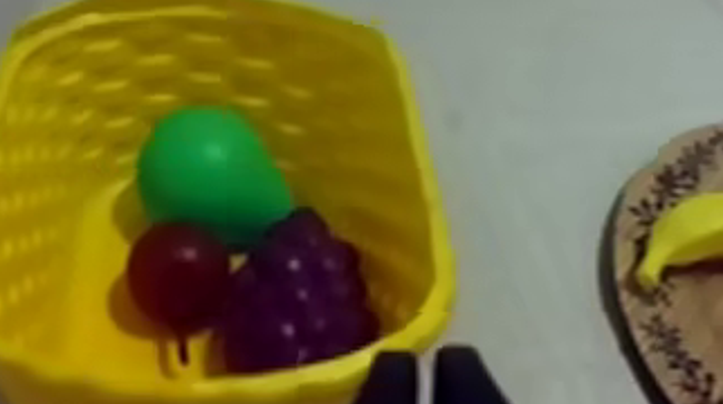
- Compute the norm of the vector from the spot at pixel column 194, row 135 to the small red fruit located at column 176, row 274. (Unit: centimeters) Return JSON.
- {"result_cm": 7.3}
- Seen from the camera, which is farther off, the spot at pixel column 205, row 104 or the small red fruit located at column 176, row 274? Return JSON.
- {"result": "spot at pixel column 205, row 104"}
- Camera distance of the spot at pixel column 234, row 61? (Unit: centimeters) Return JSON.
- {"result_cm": 43.7}
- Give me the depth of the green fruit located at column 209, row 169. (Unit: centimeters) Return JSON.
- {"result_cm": 40.1}
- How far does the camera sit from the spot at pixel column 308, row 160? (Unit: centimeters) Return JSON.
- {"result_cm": 44.1}
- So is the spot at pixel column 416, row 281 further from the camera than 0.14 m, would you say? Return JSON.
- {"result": true}
